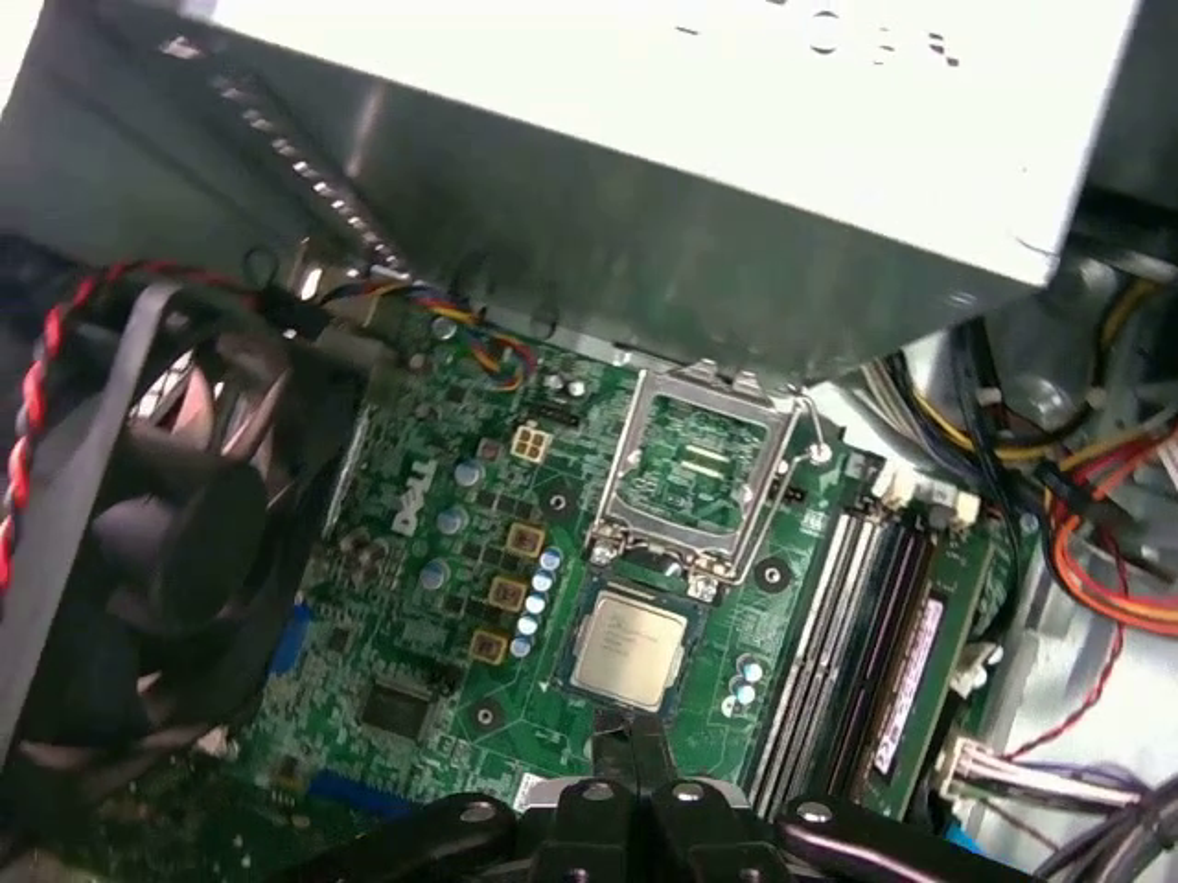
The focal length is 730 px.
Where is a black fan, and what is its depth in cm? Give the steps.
Pixel: (177, 560)
Endpoints: (72, 810), (244, 308)
Apparent size = √((244 - 72)² + (810 - 308)²) = 531 px
Actual size ≈ 9.3 cm
Distance from the camera = focal length × actual size / apparent size = 730 × 9.3 / 531 = 12.8 cm
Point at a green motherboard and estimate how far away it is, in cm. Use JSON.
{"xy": [455, 644], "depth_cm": 24.3}
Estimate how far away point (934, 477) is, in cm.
24.1
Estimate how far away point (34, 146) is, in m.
0.113
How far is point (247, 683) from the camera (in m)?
0.181
